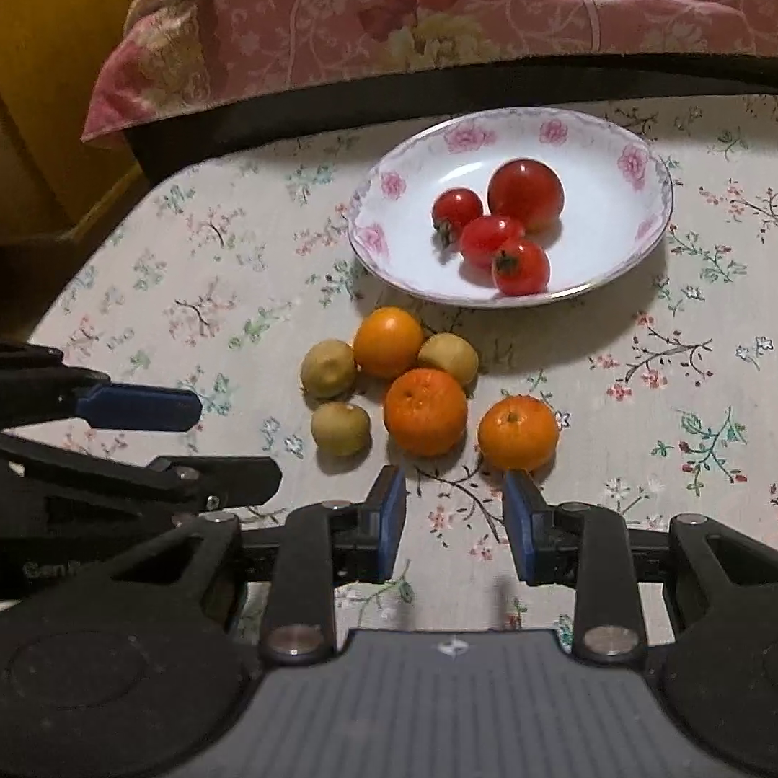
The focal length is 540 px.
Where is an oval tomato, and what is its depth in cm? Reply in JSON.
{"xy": [525, 188], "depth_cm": 27.6}
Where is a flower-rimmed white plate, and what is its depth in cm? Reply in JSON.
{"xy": [617, 192], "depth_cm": 30.2}
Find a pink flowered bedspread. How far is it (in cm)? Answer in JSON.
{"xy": [360, 3], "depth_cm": 33.9}
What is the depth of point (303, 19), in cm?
35.9
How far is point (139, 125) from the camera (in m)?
0.442
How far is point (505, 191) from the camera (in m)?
0.280
